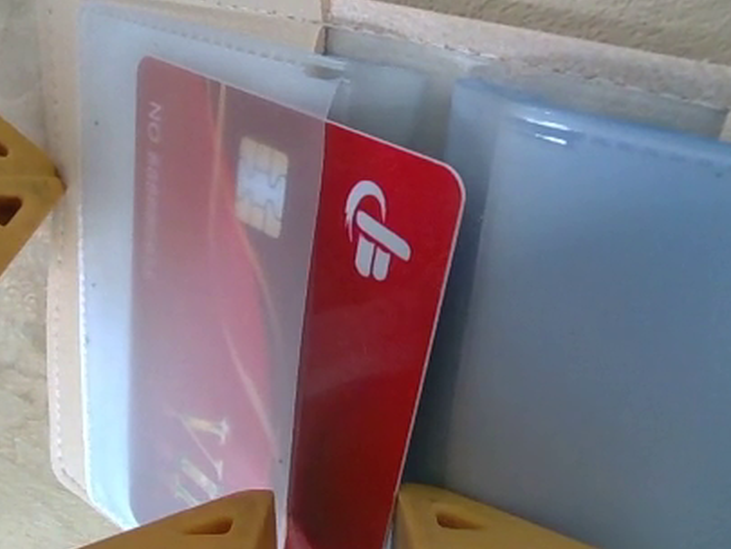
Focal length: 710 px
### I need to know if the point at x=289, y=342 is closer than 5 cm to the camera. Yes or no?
no

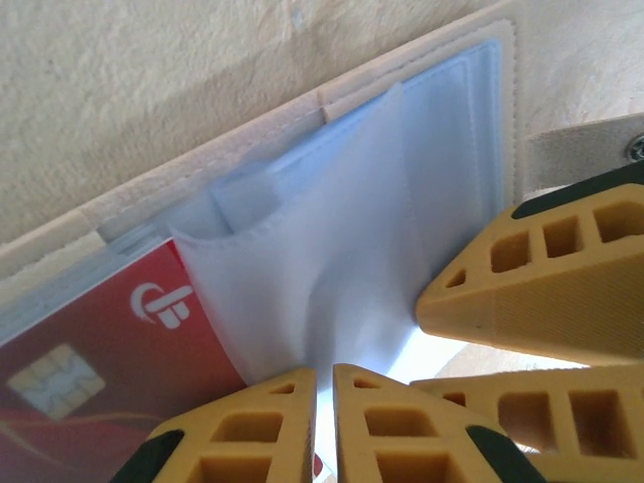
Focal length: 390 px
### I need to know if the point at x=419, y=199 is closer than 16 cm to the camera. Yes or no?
yes

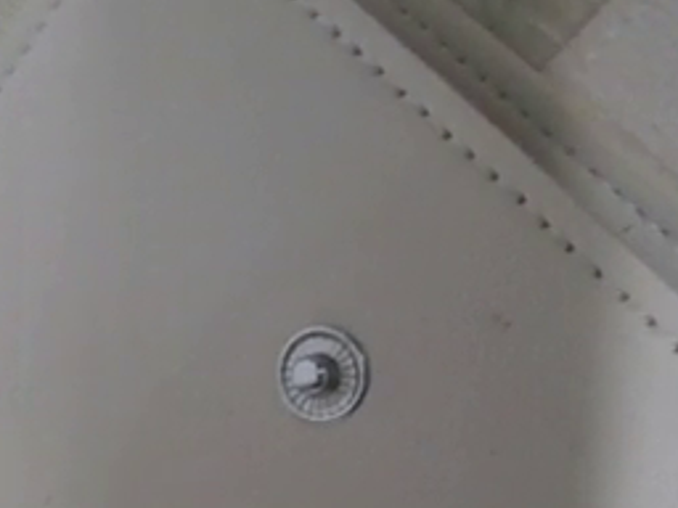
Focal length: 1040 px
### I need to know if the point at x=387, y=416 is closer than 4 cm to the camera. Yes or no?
no

